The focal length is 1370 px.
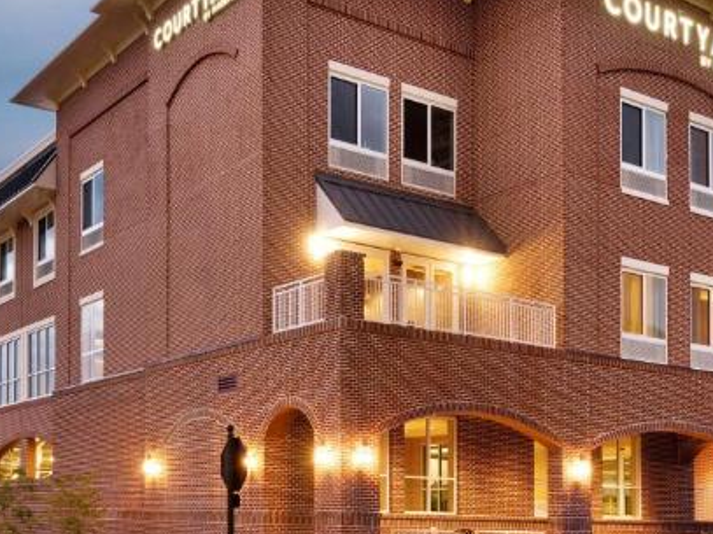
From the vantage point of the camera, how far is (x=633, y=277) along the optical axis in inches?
1306

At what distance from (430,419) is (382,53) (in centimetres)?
874

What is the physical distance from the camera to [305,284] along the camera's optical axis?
94.6 ft

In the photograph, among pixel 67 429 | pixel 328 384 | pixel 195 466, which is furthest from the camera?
pixel 67 429

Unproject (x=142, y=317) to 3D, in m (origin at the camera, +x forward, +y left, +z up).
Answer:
(36.76, 5.59, -1.33)

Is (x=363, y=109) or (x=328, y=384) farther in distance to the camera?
(x=363, y=109)

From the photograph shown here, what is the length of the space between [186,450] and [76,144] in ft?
45.1

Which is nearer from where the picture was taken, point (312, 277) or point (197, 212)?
point (312, 277)

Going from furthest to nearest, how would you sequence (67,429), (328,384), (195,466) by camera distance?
(67,429) → (195,466) → (328,384)

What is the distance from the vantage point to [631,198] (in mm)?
33062

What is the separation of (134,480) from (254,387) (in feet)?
23.4

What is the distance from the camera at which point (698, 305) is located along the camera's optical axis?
3501cm

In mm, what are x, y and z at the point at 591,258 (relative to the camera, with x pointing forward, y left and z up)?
(31661, -5493, 206)

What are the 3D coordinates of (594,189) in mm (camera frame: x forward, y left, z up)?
(31938, -5628, 1824)

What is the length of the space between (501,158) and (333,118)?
4.38 metres

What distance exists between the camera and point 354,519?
26.6 metres

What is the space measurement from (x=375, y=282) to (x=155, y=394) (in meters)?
7.01

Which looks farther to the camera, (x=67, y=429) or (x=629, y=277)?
(x=67, y=429)

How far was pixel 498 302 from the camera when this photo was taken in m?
30.3

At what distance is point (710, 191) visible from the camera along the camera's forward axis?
35.5 m

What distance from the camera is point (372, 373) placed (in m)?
26.8

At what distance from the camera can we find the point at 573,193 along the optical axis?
31367 millimetres

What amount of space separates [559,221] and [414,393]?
6.29 m
